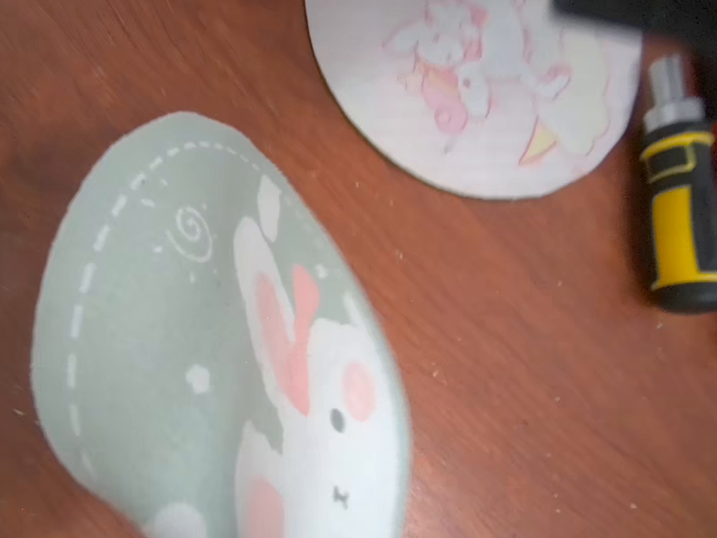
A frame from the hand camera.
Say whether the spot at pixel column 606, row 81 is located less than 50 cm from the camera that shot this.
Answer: Yes.
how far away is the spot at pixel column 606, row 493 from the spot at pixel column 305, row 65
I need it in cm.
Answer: The distance of the spot at pixel column 305, row 65 from the spot at pixel column 606, row 493 is about 22.2 cm.
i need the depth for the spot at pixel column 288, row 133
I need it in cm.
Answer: The depth of the spot at pixel column 288, row 133 is 21.3 cm.
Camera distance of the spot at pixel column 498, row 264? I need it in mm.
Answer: The distance from the camera to the spot at pixel column 498, row 264 is 238 mm.
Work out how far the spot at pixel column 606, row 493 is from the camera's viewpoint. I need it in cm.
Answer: From the lens, the spot at pixel column 606, row 493 is about 23.5 cm away.
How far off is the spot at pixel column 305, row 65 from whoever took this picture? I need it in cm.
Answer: The camera is separated from the spot at pixel column 305, row 65 by 22.3 cm.
